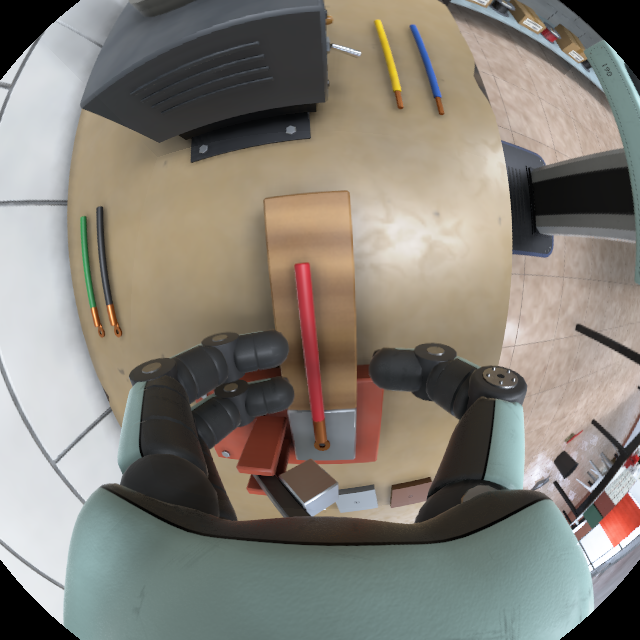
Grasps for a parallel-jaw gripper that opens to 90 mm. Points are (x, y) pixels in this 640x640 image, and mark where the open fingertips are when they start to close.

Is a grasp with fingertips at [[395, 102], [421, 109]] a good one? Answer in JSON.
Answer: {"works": false, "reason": "slips"}

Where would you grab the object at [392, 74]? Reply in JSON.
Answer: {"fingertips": [[375, 58], [399, 60]]}

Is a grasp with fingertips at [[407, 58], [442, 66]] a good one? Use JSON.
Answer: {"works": true}

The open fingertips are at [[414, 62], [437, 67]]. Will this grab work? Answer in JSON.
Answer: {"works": true}

